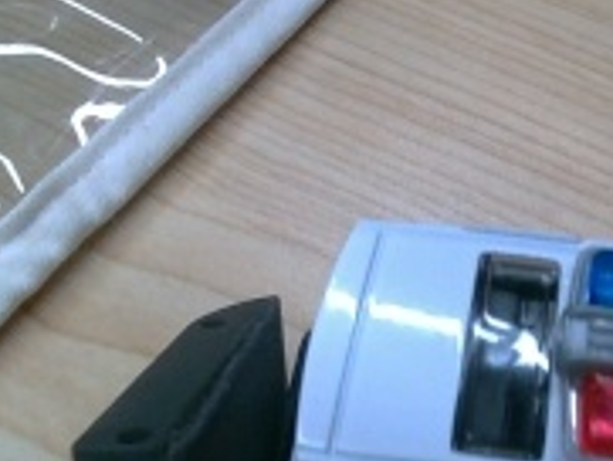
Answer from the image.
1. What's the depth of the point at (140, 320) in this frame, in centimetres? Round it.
The camera is 12cm from the point at (140, 320).
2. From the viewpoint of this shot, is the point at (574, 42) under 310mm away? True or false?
true
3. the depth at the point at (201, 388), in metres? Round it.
The camera is 0.07m from the point at (201, 388).
